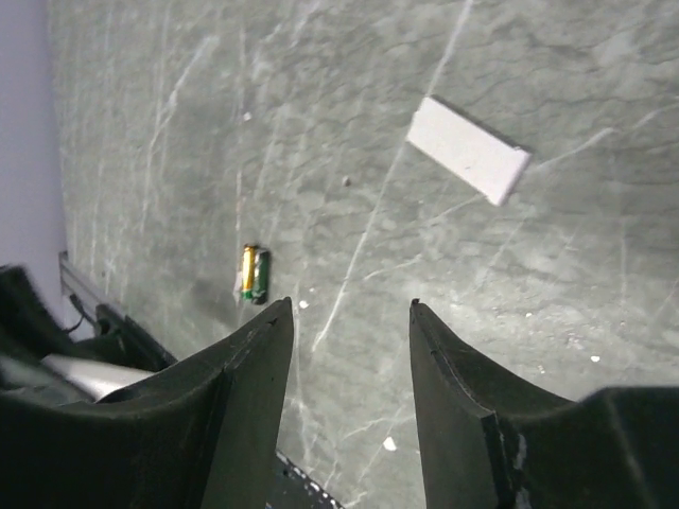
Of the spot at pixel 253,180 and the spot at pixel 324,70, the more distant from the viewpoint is the spot at pixel 253,180.
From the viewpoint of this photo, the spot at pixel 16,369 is 318mm away.
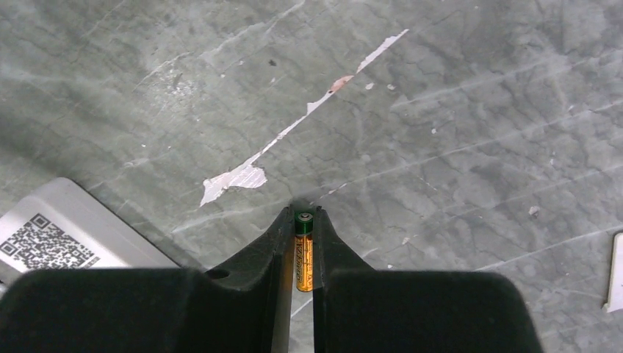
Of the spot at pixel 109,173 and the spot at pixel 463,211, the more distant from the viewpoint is the spot at pixel 463,211.
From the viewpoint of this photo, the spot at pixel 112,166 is 136mm away.
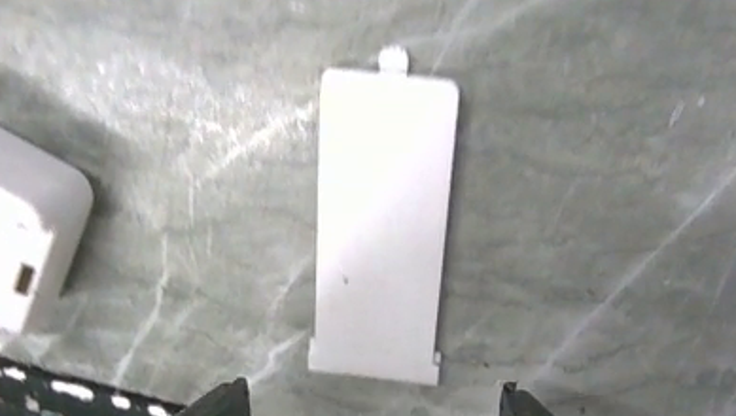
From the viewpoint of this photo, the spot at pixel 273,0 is 144mm away.
